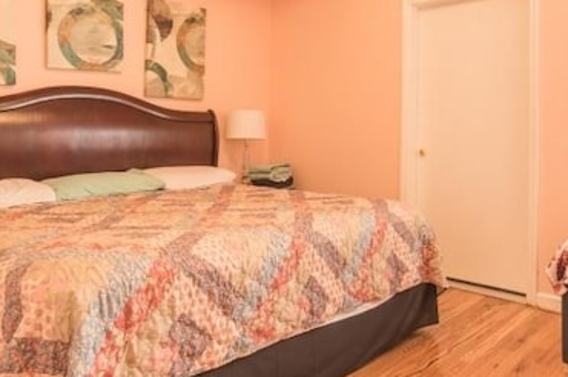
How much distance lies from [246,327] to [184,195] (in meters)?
1.46

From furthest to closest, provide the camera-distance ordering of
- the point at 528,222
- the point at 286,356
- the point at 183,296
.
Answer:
the point at 528,222 > the point at 286,356 > the point at 183,296

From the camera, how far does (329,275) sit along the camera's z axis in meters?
2.31

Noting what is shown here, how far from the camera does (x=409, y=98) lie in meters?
3.81

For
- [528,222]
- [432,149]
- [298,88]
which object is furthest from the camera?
[298,88]

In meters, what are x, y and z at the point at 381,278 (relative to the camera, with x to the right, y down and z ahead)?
(0.47, 0.43, 2.54)

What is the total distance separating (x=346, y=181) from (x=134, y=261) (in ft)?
9.15

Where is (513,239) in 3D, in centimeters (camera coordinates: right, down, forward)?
(152, 34, 339)

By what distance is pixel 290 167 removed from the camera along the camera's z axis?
15.4ft

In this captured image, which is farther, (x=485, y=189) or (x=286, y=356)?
(x=485, y=189)

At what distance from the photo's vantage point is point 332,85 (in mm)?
4347

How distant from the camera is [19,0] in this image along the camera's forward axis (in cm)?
342

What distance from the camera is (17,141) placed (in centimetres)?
336

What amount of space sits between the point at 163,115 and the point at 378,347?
92.6 inches

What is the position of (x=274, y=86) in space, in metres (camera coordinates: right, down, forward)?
(-0.08, -0.94, 4.88)

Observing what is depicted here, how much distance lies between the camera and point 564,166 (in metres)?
2.99

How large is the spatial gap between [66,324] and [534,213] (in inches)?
105

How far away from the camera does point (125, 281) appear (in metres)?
1.68

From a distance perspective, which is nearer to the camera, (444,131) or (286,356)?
(286,356)

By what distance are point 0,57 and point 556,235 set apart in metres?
3.51

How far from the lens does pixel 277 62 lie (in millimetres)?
4830

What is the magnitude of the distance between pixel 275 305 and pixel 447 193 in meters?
2.10

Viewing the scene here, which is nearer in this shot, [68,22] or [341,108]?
[68,22]
